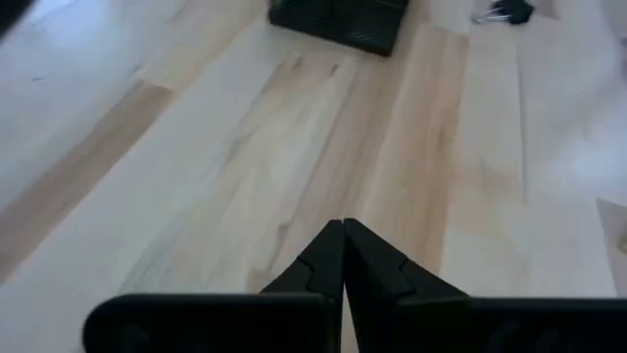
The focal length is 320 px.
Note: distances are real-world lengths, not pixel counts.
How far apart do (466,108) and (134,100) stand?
0.223 meters

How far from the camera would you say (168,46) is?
0.750 feet

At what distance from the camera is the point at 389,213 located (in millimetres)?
169

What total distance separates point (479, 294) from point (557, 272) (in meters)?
0.048

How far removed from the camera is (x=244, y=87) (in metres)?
0.212

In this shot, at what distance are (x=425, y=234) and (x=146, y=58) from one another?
0.215 metres

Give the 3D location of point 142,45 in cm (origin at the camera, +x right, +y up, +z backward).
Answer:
(-12.4, 9.6, -22.6)

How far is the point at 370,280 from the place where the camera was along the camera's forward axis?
0.071 metres

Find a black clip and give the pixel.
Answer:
[504, 12]

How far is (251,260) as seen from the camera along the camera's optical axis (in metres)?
0.147

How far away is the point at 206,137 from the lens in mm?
185

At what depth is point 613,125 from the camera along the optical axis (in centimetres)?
23.4

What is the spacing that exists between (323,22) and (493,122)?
0.144 metres

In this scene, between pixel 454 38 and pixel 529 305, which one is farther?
pixel 454 38

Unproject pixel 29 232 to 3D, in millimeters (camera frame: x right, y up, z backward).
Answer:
(-130, -24, -143)

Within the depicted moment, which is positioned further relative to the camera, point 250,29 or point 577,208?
point 250,29

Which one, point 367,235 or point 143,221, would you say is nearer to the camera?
point 367,235

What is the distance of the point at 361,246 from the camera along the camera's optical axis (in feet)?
0.270
